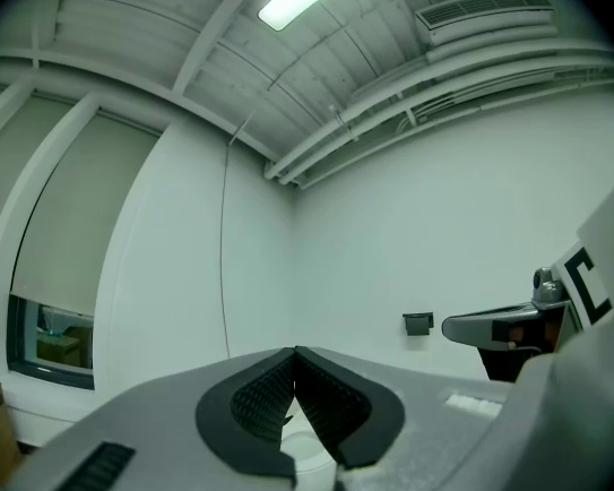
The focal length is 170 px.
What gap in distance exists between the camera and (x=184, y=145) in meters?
1.21

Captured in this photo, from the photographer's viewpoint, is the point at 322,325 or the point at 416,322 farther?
the point at 322,325

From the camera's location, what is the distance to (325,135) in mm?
1409

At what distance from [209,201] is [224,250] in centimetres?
43.5

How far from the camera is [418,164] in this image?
1.24m

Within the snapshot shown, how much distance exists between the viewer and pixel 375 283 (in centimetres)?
120.9

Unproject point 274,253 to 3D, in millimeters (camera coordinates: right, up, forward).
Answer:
(-328, -83, 1681)

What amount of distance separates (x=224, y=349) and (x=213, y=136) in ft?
6.51

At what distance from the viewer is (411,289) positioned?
1031 millimetres

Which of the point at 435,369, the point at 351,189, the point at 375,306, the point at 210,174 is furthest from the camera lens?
the point at 351,189

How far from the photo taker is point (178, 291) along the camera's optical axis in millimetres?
918

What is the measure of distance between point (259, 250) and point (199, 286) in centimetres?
64.1

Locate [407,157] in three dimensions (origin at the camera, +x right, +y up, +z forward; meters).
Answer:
(0.883, 0.779, 1.319)

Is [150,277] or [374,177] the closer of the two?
[150,277]

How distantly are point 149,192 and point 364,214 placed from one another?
5.566 feet

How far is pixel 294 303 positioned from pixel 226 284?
0.74m

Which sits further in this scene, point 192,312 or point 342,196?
point 342,196

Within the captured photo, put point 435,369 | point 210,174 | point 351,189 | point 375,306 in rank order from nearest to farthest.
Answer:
point 435,369 → point 375,306 → point 210,174 → point 351,189

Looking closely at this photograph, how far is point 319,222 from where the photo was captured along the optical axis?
1795mm

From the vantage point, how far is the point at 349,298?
1307 millimetres

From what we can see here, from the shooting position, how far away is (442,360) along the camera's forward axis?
0.74 meters

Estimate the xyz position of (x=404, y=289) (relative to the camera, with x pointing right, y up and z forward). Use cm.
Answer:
(66.5, -28.7, 105.8)

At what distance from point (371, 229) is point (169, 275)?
60.36 inches
